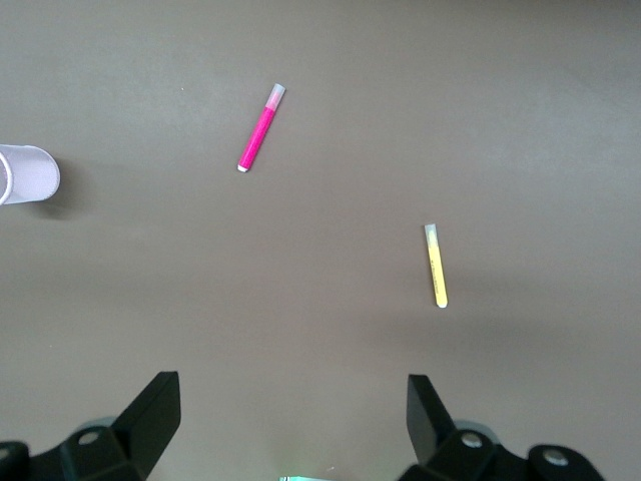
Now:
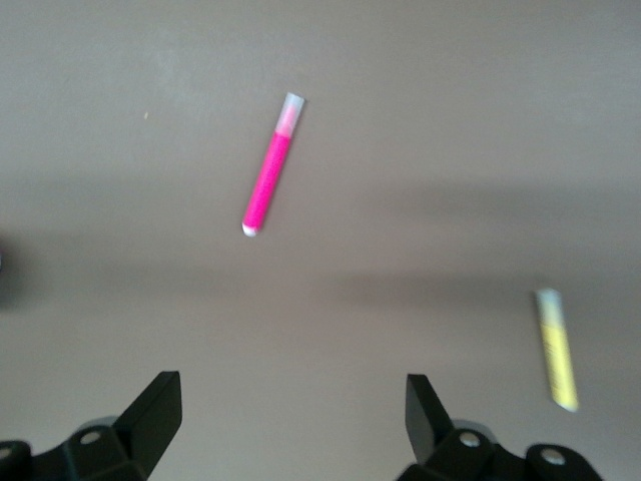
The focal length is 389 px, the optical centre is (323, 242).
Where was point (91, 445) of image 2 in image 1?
on the gripper
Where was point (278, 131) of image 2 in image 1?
[267, 106]
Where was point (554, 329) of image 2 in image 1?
[434, 249]
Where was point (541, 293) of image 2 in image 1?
[428, 226]
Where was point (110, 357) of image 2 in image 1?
[130, 258]
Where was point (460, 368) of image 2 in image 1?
[375, 276]
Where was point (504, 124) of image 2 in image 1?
[404, 115]
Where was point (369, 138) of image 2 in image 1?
[323, 116]
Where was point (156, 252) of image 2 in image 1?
[176, 181]
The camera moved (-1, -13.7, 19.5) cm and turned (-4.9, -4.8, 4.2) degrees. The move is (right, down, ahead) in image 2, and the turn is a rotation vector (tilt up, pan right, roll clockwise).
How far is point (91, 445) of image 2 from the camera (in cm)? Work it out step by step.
Same point in image 1: it moves with the camera, so can't triangulate
Depth by eye ≈ 10.2 cm
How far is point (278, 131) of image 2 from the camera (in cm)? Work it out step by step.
Same point in image 1: (267, 106)
Lens distortion: small
Corrected for the turn = (267, 106) rotated by (4.9, 4.8, -4.2) degrees = (287, 72)
Shift in y = 72 − 131 = -59 px
Pixels from centre = 72 − 242 = -170 px
Depth = (focal length × move down − pixels from centre × move ahead) / shift = (389 × (-13.7) − (-170) × 19.5) / (-59) = (-5329.3 − (-3315)) / (-59) = -2014.3 / (-59) = 34.1 cm
